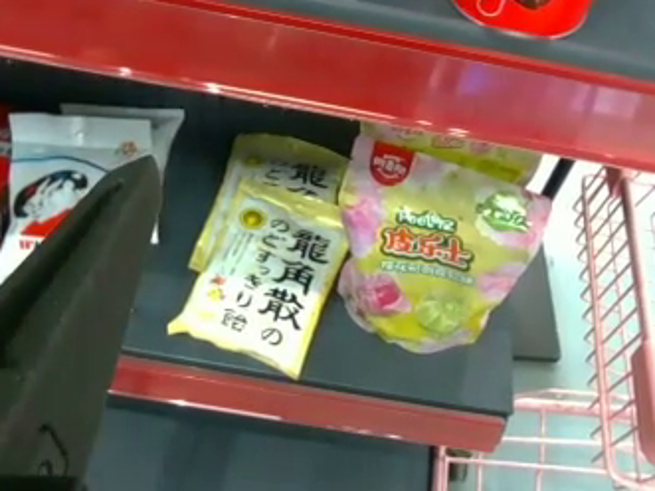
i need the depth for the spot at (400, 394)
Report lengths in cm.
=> 62.4 cm
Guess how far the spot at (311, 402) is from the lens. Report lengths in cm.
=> 62.8 cm
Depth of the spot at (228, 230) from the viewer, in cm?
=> 66.8 cm
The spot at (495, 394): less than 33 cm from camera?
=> Nope
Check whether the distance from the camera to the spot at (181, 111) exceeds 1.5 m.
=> Nope
